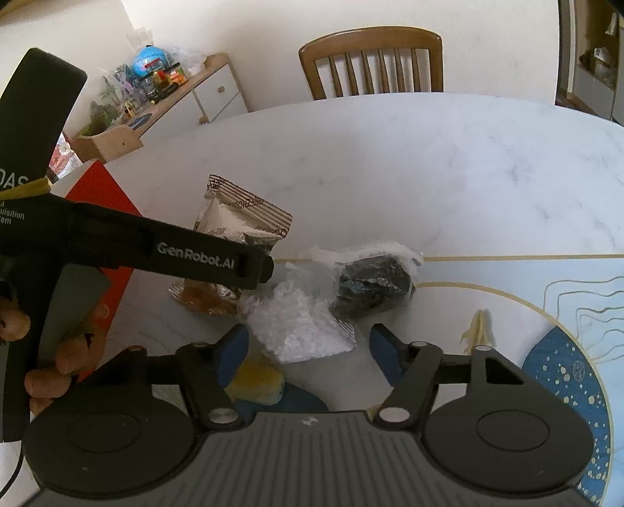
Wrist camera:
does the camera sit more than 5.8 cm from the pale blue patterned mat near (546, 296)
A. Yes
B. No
A

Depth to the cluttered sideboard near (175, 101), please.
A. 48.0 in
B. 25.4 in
B

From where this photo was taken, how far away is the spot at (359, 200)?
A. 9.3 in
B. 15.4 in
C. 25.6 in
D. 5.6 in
A

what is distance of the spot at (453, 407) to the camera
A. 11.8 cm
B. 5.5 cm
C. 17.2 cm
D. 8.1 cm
B

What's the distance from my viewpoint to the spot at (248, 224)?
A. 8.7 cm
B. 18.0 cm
B

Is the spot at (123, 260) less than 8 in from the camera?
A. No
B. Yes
B

